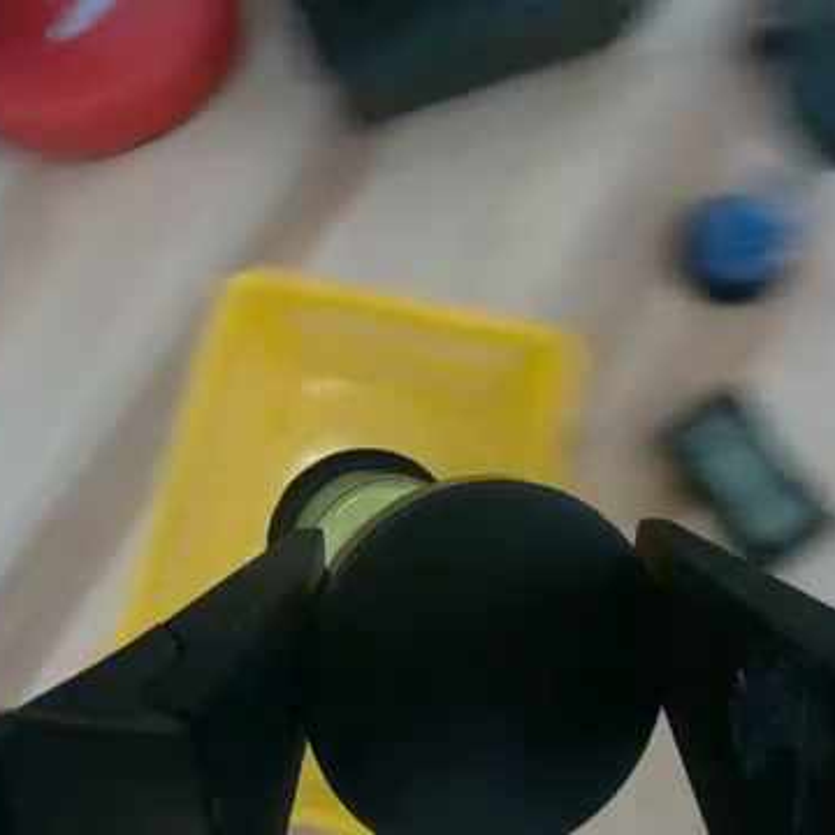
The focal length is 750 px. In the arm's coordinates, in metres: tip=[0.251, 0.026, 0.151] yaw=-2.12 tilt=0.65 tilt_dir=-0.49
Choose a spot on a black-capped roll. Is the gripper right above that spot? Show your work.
Black-capped roll: pixel (472, 639)
Spot straight below the gripper: (487, 555)
Offset right in the image ≈ -0.003 m
Offset up in the image ≈ -0.012 m
Image right, in the arm's axes = (cos(yaw), sin(yaw)) = (cos(-2.12), sin(-2.12)) = (-0.522, -0.853)
Image up, in the arm's axes = (-sin(yaw), cos(yaw)) = (0.853, -0.522)
Move = offset right · image right + offset up · image up = -0.003 · (-0.522, -0.853) + (-0.012) · (0.853, -0.522) = (-0.009, 0.009) m
Target = tip + move = (0.251, 0.026) + (-0.009, 0.009) = (0.242, 0.035) m
Distance to move = √((-0.009)² + 0.009²) = 0.013 m
Lined up (within 0.02 m)? 0.013 < 0.02, so yes
